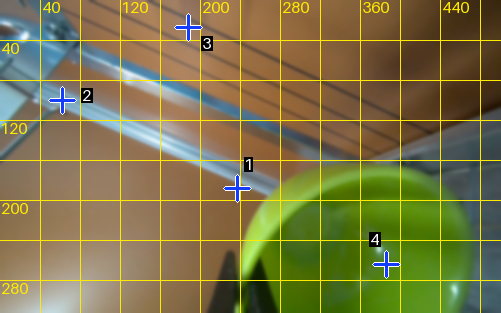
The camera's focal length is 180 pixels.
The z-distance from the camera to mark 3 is 22.2 cm.
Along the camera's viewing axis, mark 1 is 60.1 cm out.
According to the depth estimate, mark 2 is 54.6 cm from the camera.
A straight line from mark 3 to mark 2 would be 60.0 cm long.
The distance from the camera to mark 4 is 12.6 cm.
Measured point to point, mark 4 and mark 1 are 49.4 cm apart.
